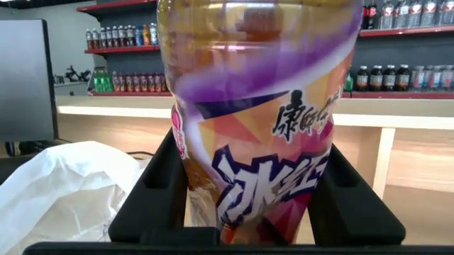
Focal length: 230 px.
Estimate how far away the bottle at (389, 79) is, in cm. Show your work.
True size ≈ 18.3 cm
Endpoints: (389, 64), (389, 91)
Size in pixels = 91 - 64 = 27 px
Depth = focal length × true size / size in pixels = 230 × 18.3 / 27 = 155.9 cm
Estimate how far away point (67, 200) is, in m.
0.441
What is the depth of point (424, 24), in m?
1.398
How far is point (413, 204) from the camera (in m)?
0.416
